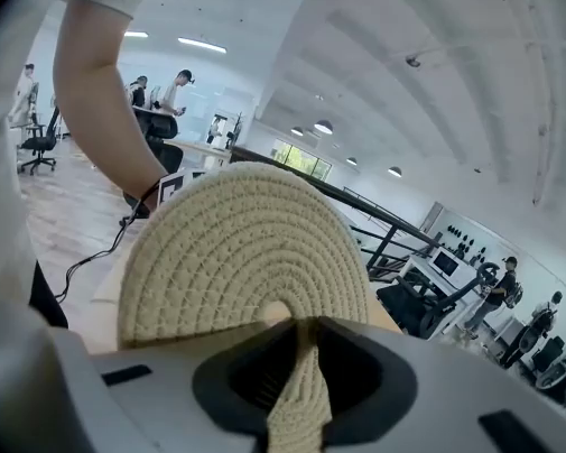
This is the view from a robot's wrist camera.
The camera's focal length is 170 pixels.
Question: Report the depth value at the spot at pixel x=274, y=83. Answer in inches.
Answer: 96.9 inches

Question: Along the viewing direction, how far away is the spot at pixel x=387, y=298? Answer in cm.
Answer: 113.6 centimeters

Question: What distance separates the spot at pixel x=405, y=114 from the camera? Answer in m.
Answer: 3.455 meters

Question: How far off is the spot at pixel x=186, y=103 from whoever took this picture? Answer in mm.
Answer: 4026 millimeters

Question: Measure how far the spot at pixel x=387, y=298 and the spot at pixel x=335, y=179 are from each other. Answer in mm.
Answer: 6736 millimeters

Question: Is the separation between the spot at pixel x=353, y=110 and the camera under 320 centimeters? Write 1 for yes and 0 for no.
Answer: 0

